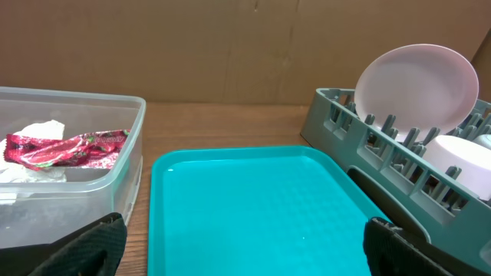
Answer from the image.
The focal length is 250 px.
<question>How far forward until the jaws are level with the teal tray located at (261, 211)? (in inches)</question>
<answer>7.3</answer>
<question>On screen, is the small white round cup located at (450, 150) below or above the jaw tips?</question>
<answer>Above</answer>
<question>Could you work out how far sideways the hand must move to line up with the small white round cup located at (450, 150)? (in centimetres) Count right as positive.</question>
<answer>29.7</answer>
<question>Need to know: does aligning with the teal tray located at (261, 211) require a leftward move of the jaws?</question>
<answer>No</answer>
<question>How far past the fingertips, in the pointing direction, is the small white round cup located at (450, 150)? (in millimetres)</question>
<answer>244</answer>
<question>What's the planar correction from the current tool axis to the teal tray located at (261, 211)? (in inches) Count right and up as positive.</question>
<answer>[0.9, -6.4]</answer>
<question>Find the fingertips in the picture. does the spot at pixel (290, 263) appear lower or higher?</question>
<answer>Lower</answer>
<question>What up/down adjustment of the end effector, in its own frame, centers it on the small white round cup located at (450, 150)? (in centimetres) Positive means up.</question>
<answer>-10.0</answer>
